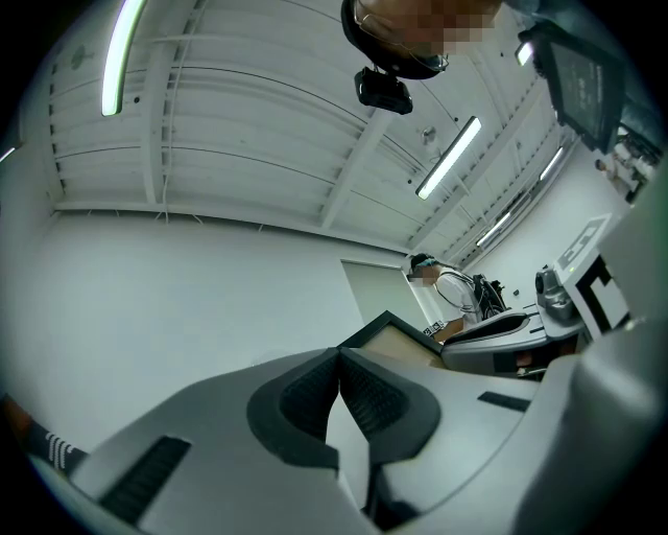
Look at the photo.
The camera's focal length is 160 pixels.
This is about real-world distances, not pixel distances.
how far is it the spot at column 371, row 311 to the spot at column 429, row 159
Answer:
2.03 meters
Straight-line distance, the spot at column 338, row 309 to the spot at column 397, row 241?
Answer:
1.92 meters
Which would the camera see as farther away: the spot at column 371, row 311 or the spot at column 327, row 312?
Answer:
the spot at column 371, row 311
The spot at column 338, row 309 is how far from the camera?
Answer:
1.47 meters
